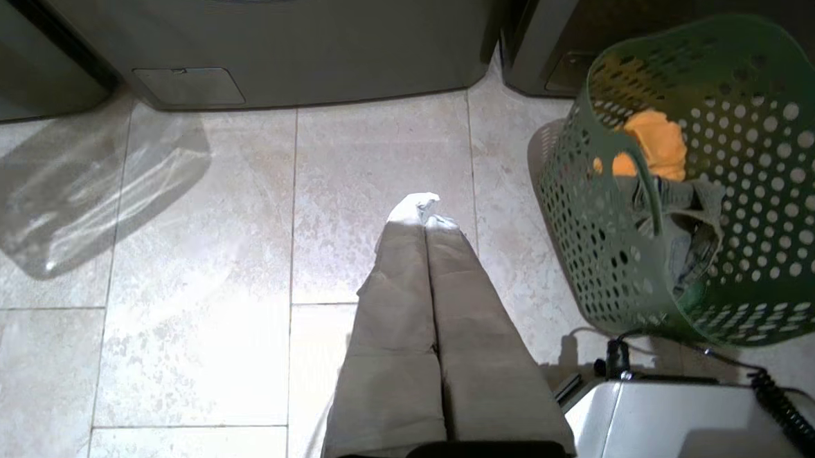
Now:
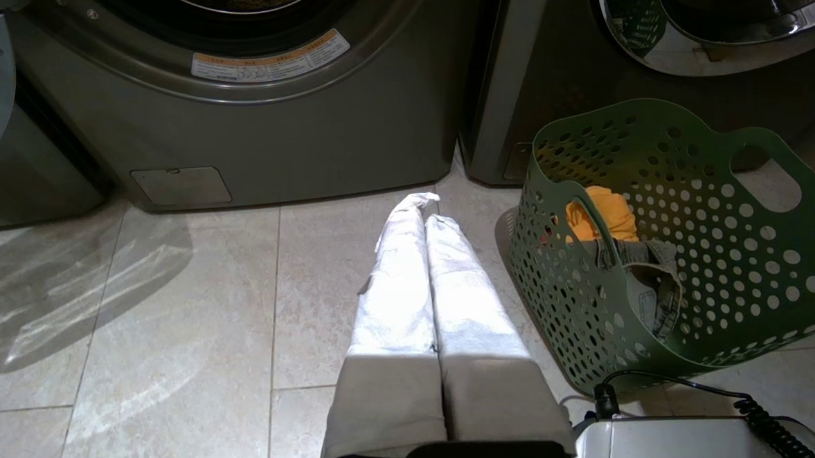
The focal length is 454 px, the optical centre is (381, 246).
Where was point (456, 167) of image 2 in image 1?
[493, 69]
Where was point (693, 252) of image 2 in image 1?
[743, 198]
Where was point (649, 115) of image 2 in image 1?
[735, 34]
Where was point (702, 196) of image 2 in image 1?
[773, 140]
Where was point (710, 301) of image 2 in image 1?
[747, 250]
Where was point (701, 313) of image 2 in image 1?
[734, 260]
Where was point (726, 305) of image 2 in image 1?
[764, 258]
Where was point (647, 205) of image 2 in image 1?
[703, 138]
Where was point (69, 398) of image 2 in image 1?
[101, 301]
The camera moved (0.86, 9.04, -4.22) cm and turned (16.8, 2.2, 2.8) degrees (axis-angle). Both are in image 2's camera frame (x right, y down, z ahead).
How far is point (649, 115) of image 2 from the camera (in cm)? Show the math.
Same point in image 1: (735, 34)
Lens distortion: small
Without the rotation = (735, 34) rotated by (-16.8, -2.2, -2.8) degrees = (672, 169)
Parallax in y = 169 - 115 = 54 px
Pixels from centre = 169 - 246 = -77 px
Depth = (focal length * move down - pixels from centre * move ahead) / parallax = (454 * 9.04 - (-77) * (-4.22)) / 54 = (4104.16 - 324.94) / 54 = 3779.22 / 54 = 70.0 cm
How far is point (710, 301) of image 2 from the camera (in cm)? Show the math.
Same point in image 1: (747, 250)
Lens distortion: small
Without the rotation = (747, 250) rotated by (-16.8, -2.2, -2.8) degrees = (736, 367)
Parallax in y = 367 - 301 = 66 px
Pixels from centre = 367 - 246 = 121 px
Depth = (focal length * move down - pixels from centre * move ahead) / parallax = (454 * 9.04 - 121 * (-4.22)) / 66 = (4104.16 - (-510.62)) / 66 = 4614.78 / 66 = 69.9 cm
